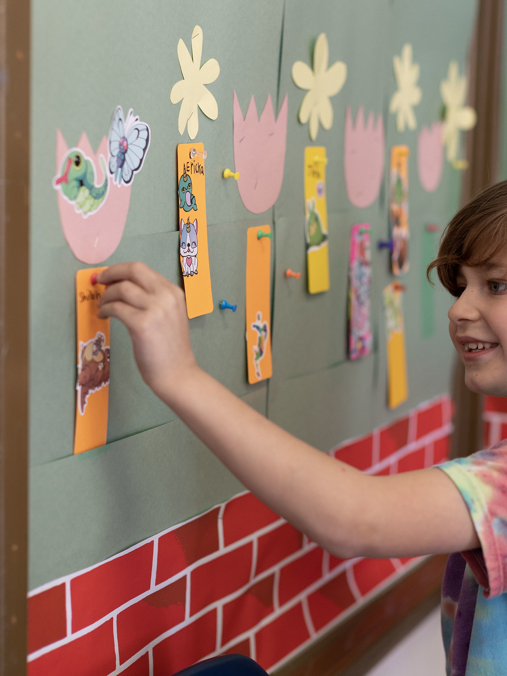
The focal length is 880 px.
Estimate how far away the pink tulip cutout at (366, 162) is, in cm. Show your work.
Edge pixels: (361, 105), (361, 207)
Physical span ≈ 15.9 cm
Span in the image = 207 − 105 = 102 px
Depth = focal length × physical span ÷ span in the image = 880 × 15.9 ÷ 102 = 137.2 cm
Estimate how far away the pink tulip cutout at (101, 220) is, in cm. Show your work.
Edge pixels: (103, 136), (96, 264)
Physical span ≈ 11.8 cm
Span in the image = √((103 − 96)² + (264 − 136)²) = 128 px
Depth = focal length × physical span ÷ span in the image = 880 × 11.8 ÷ 128 = 81.1 cm
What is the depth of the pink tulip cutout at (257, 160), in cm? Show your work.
Edge pixels: (254, 96), (254, 213)
Physical span ≈ 14.1 cm
Span in the image = 213 − 96 = 117 px
Depth = focal length × physical span ÷ span in the image = 880 × 14.1 ÷ 117 = 106.1 cm
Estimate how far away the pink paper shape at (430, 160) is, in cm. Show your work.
Edge pixels: (433, 123), (433, 191)
Physical span ≈ 12.7 cm
Span in the image = 191 − 123 = 68 px
Depth = focal length × physical span ÷ span in the image = 880 × 12.7 ÷ 68 = 164.4 cm
